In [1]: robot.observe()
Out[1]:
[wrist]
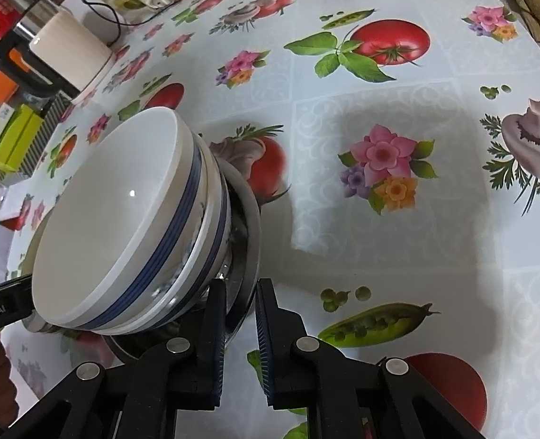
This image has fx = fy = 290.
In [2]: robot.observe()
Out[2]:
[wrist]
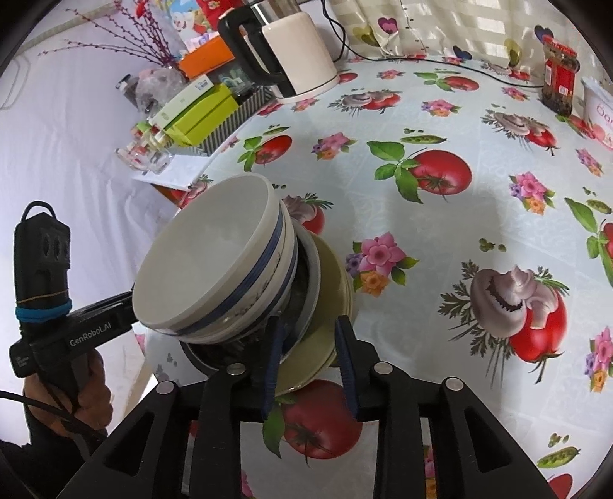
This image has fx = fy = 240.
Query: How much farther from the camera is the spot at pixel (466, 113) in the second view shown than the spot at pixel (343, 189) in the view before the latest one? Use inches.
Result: 2.6
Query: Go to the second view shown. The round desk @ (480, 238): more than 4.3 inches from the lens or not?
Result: yes
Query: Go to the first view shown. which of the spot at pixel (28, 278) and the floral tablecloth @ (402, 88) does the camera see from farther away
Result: floral tablecloth @ (402, 88)
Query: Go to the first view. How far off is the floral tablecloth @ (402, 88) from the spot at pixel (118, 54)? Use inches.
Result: 23.2
